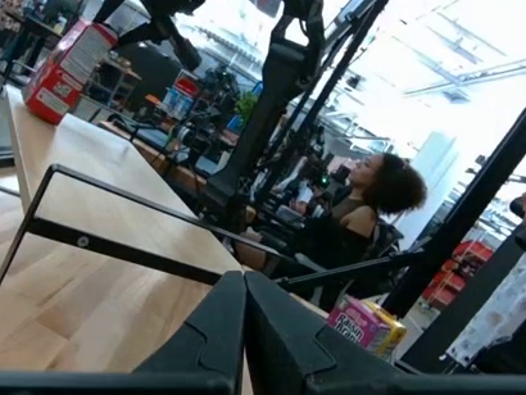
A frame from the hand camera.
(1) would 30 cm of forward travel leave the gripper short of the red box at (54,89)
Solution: yes
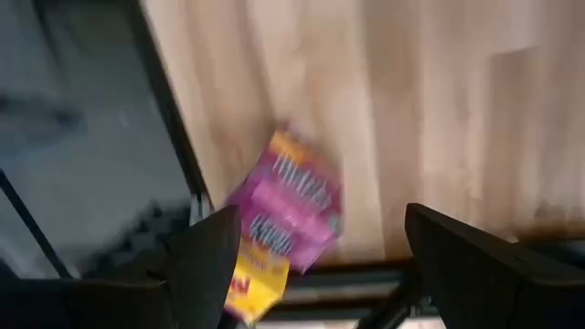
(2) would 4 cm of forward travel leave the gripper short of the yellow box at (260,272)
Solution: yes
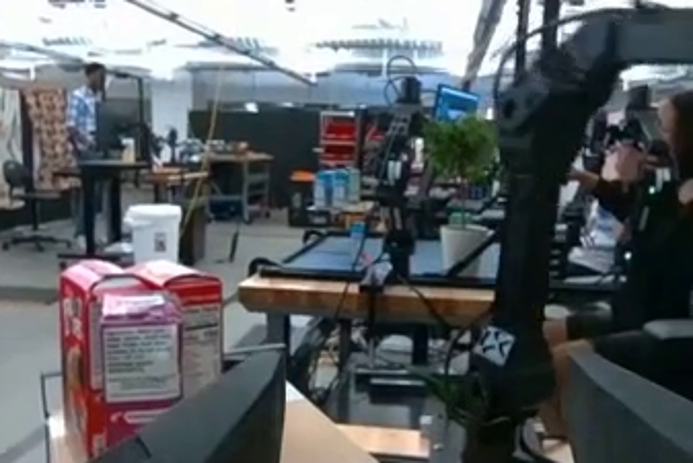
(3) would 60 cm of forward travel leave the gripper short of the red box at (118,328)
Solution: no
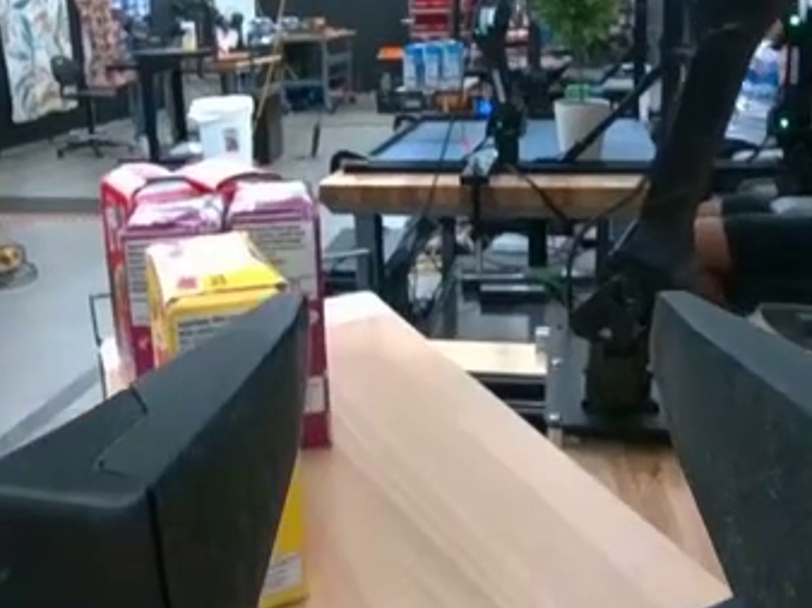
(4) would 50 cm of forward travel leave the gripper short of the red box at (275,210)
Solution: no
